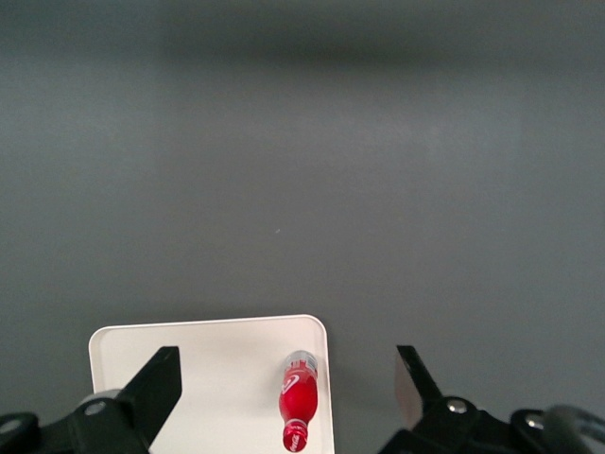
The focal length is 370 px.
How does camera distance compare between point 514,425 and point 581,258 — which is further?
point 581,258

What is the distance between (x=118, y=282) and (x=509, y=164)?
0.639m

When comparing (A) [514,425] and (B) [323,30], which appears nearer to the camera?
(A) [514,425]

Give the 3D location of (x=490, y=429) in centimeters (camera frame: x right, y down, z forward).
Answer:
(4.7, 5.2, 9.2)

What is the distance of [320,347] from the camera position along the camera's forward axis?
581mm

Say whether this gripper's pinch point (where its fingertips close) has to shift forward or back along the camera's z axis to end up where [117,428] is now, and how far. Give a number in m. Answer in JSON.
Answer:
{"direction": "back", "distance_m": 0.062}

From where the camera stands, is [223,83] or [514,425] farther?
[223,83]

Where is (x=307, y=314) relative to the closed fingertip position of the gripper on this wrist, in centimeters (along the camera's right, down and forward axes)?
(1.1, 8.5, 42.3)

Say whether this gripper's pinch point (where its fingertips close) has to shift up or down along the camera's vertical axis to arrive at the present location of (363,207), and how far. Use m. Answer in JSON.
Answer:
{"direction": "up", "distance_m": 0.084}

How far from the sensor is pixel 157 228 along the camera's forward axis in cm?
56.7

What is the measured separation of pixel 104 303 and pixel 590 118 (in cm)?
81.2

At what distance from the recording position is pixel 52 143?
0.556m

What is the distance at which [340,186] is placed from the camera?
1.847 feet

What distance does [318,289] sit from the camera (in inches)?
22.65

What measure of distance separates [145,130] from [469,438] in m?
0.586

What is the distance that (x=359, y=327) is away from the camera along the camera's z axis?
580mm

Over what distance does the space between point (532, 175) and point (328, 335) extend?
1.331 feet

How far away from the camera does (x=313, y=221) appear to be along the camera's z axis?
1.859 feet

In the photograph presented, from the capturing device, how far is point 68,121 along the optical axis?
55.4 cm

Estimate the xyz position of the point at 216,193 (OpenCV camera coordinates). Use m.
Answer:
(-0.139, -0.053, 0.563)

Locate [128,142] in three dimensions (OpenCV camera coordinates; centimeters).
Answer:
(-27.5, -13.1, 55.7)

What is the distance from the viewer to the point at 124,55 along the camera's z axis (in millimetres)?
547

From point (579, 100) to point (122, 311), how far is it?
30.94 inches

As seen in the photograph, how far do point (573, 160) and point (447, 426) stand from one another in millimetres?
626

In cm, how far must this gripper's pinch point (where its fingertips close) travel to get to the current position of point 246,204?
42.7
